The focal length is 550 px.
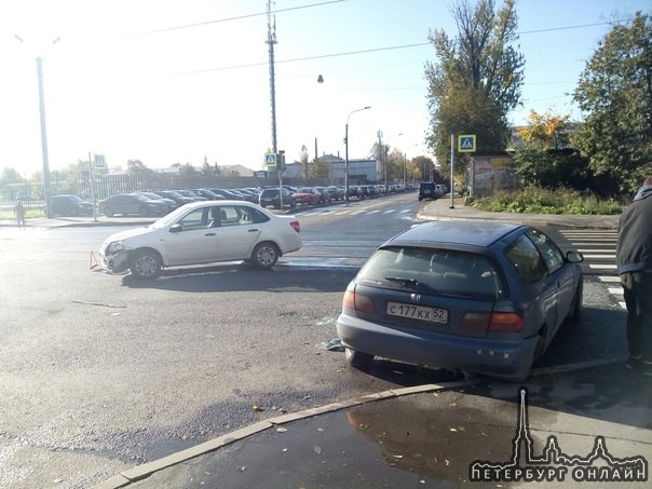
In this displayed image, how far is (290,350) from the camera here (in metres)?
6.38

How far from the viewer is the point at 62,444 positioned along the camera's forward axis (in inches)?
167

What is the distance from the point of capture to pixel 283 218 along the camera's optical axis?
1262cm

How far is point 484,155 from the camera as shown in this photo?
33.9m

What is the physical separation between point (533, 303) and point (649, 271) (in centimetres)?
109

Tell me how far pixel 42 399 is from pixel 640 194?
5.88 m

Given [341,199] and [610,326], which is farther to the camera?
[341,199]

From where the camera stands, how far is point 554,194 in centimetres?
2769

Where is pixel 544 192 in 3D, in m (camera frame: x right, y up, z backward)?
(11.18, 2.65, -28.02)

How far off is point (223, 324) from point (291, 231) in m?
5.15

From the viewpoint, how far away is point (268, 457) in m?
3.82

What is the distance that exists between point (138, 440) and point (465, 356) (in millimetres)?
2737

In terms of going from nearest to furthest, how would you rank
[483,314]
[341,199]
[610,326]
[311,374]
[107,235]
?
[483,314]
[311,374]
[610,326]
[107,235]
[341,199]

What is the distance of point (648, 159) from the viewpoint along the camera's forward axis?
24.8 m

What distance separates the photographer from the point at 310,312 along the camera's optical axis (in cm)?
816

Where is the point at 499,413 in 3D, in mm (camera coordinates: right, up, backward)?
(1396, -1365, -4414)

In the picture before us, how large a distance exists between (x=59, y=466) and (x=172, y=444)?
2.54ft

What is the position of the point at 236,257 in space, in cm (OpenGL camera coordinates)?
(-194, -28, -1194)

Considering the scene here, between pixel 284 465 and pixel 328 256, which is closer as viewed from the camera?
pixel 284 465

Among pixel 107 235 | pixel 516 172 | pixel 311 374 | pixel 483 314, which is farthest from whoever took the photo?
pixel 516 172

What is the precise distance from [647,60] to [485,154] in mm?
10737

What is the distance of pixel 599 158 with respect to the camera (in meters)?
27.3

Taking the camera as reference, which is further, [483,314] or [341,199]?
[341,199]
